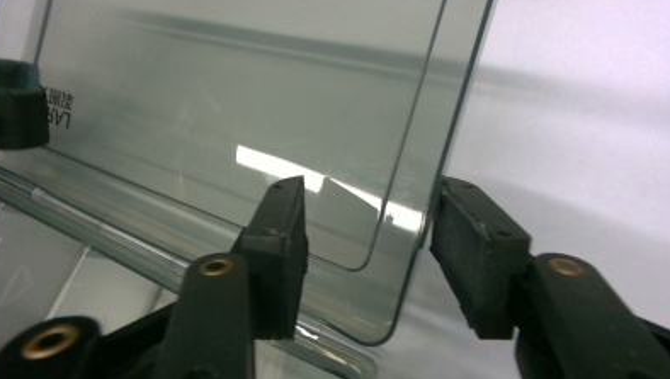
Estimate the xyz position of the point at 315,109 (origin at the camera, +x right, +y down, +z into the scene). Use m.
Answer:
(-0.008, -0.034, 0.158)

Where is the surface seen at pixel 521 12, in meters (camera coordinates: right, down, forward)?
(0.077, -0.073, 0.150)

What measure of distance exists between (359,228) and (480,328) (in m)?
0.060

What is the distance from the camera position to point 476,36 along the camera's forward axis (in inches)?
5.73

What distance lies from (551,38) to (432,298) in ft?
0.366

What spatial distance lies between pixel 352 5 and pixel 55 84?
178 millimetres

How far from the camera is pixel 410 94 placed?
14.7 centimetres

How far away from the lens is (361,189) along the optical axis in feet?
0.442

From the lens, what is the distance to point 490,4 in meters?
0.147

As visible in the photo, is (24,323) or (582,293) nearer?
(582,293)

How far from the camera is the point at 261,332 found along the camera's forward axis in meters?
0.075

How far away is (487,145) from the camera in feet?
0.453

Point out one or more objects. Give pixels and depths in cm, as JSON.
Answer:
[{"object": "lid", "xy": [237, 99], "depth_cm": 17.2}]

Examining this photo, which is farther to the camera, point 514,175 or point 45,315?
point 45,315

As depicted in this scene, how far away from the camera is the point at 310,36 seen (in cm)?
17.0

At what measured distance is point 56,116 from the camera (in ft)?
0.670

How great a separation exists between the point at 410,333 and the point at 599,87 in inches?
4.42

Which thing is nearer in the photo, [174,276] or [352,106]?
[174,276]
